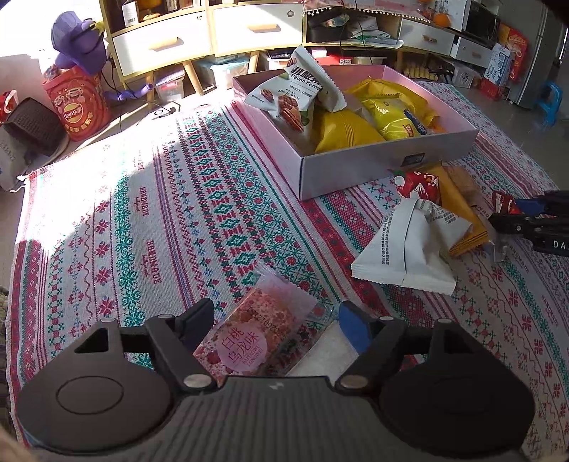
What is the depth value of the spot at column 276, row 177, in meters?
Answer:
I'd say 0.233 meters.
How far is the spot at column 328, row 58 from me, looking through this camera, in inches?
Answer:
Roughly 37.7 inches from the viewpoint.
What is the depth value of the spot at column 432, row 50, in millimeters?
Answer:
About 979 millimeters from the camera.
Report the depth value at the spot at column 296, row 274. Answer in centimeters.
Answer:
18.0 centimeters, roughly.
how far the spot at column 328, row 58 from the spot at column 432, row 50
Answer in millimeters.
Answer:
roughly 678 millimeters
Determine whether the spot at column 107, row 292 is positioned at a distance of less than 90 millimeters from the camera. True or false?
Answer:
false
